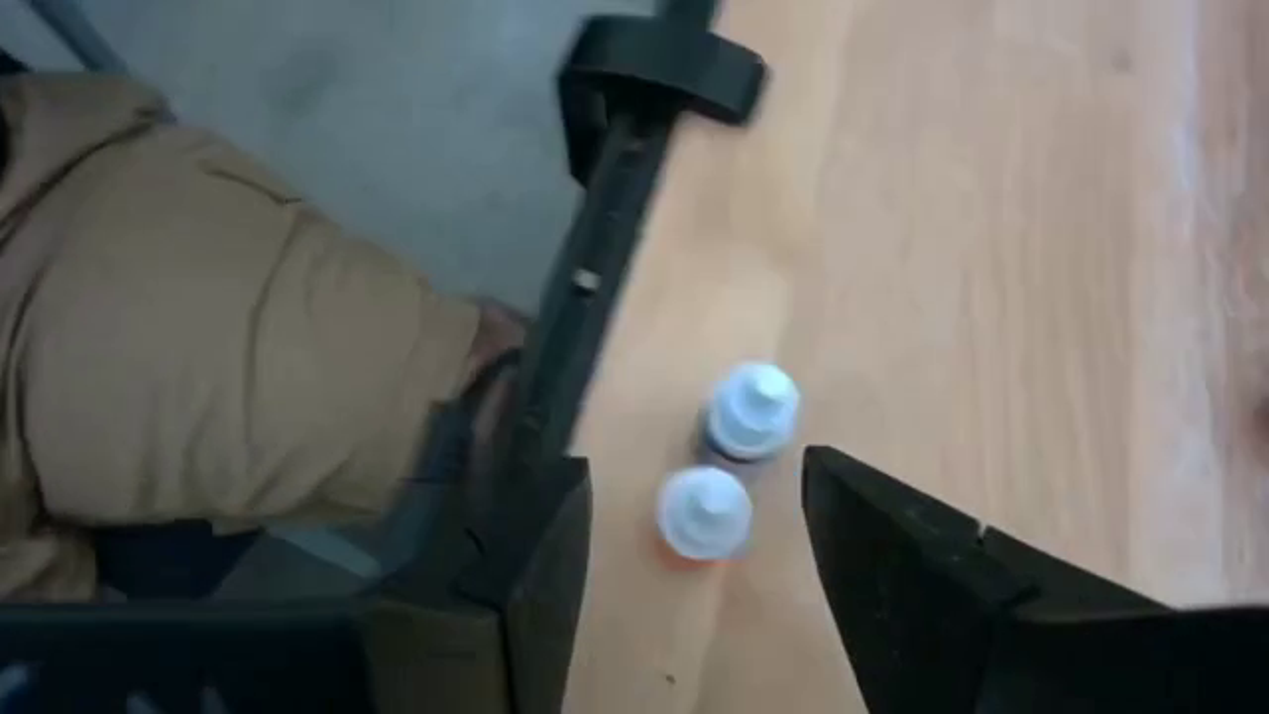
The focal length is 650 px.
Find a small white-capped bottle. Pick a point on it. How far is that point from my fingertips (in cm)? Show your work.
Where the fingertips would meet: at (701, 466), depth ≈ 10.9 cm
Small white-capped bottle: at (756, 399), depth ≈ 11.9 cm
Ahead = object depth - fingertip depth = 11.9 - 10.9 = 1.0 cm
Right of the fingertips ≈ 1.1 cm
Down from the fingertips ≈ -1.1 cm
Total distance = √(ahead² + right² + down²) = √(1.0² + 1.1² + (-1.1)²) = 1.8 cm
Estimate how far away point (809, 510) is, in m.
0.106
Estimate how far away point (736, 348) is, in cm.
16.8
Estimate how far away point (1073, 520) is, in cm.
15.6
